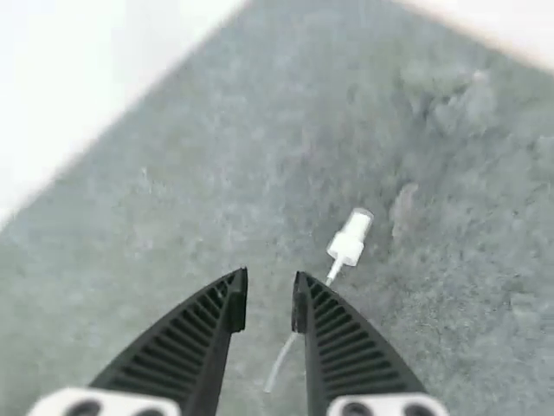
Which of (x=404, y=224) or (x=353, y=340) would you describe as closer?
(x=353, y=340)

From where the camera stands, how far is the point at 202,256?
353mm

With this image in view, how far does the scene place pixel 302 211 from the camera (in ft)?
1.184

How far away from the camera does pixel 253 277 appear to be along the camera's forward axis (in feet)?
1.121

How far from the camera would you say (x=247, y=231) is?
357 mm

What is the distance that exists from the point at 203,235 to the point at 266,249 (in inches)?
2.35

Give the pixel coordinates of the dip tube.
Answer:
[281,360]

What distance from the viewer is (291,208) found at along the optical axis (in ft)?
1.186

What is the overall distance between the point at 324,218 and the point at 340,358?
0.270m

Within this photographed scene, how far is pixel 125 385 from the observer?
8.0 centimetres

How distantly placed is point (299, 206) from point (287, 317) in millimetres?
100

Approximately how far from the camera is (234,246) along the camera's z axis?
35.3cm

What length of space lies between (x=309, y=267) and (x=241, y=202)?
0.089 metres

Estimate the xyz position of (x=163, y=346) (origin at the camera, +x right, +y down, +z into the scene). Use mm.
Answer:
(-29, 33, 93)

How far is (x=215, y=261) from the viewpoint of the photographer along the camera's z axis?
1.148 ft

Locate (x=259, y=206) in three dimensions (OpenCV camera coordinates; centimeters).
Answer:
(-2.3, -0.2, 36.4)
